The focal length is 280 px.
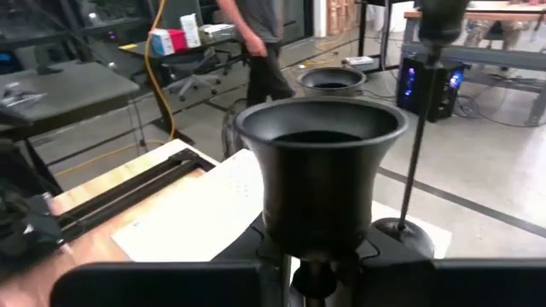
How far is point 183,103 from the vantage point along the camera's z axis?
10.909ft

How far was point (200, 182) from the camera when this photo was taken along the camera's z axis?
408mm

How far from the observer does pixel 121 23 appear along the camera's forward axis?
3.285 meters

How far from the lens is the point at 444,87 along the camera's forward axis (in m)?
2.313

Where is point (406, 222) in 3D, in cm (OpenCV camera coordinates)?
(13.4, 7.1, 28.7)

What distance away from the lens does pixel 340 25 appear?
5611 mm

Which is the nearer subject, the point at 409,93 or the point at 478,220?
the point at 478,220

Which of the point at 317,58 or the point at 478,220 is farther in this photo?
the point at 317,58

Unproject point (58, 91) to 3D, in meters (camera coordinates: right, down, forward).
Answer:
(-0.712, -0.203, 0.879)

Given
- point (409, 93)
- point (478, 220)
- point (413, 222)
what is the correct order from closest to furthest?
point (413, 222), point (478, 220), point (409, 93)

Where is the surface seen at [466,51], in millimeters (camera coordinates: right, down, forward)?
(1654, -909, 2404)

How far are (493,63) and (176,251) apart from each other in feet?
9.553

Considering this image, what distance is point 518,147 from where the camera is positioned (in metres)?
2.072

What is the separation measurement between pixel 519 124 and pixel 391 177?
141.4cm

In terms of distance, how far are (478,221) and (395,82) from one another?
2.232 metres

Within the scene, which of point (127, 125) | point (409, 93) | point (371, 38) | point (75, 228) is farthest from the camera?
point (371, 38)

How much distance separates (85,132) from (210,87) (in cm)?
147.9

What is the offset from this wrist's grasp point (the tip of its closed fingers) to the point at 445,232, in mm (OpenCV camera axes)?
(176, 68, 195)

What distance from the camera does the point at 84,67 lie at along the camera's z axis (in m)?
1.099

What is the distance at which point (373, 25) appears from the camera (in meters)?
4.224

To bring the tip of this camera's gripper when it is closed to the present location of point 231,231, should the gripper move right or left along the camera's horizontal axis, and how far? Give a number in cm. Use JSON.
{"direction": "left", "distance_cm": 6.6}

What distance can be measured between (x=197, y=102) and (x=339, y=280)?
3479 millimetres

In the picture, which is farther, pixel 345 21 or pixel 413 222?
pixel 345 21

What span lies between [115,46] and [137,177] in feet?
11.329

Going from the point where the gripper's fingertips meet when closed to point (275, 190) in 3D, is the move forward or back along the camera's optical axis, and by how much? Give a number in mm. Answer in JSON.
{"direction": "back", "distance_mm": 40}

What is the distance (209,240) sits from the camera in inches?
12.49

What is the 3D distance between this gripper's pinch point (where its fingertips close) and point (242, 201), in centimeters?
26.6
